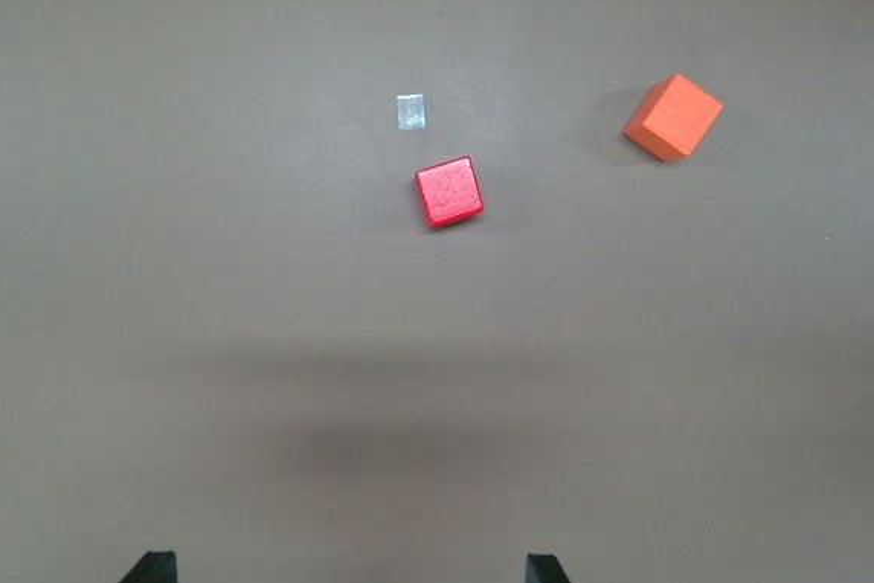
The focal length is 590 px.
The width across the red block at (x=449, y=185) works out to 50 mm.
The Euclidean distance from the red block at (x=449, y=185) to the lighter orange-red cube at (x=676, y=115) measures 199 mm.
